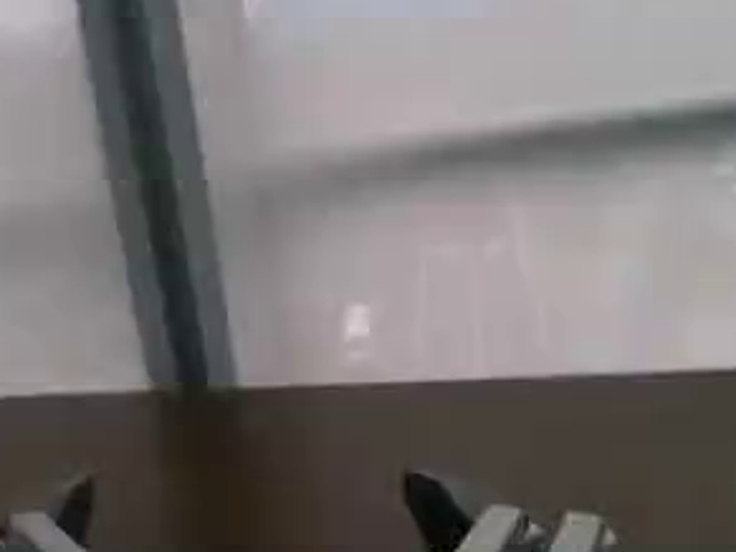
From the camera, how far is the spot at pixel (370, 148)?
Approximately 76.8 centimetres
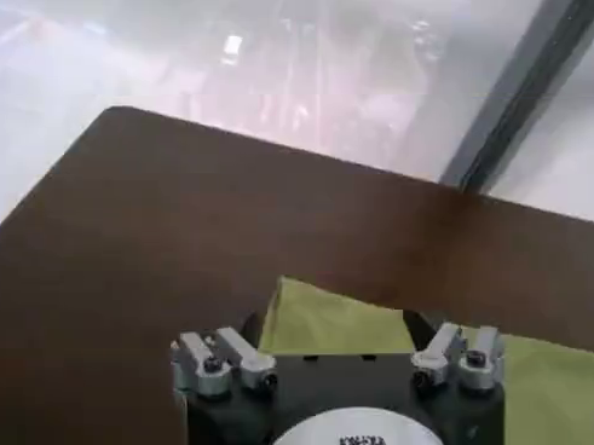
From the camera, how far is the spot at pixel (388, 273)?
Approximately 35.3 centimetres
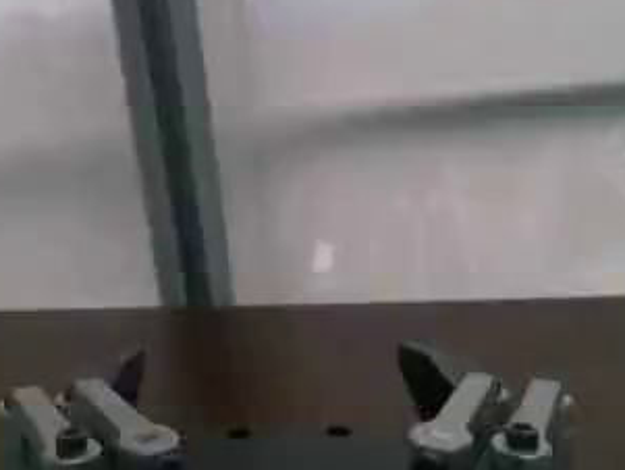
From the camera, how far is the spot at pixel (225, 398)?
Approximately 48.1 centimetres
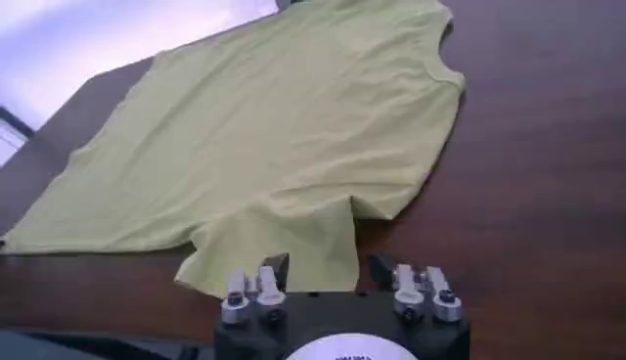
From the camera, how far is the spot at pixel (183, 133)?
Approximately 45.6 centimetres
